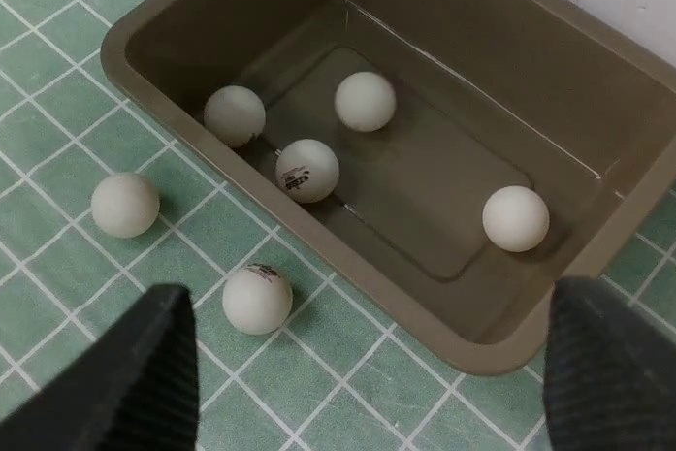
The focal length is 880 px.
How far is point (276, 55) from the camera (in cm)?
62.6
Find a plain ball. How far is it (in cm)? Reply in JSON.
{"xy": [517, 211], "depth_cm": 52.5}
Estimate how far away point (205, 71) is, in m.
0.59
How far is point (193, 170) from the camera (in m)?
0.57
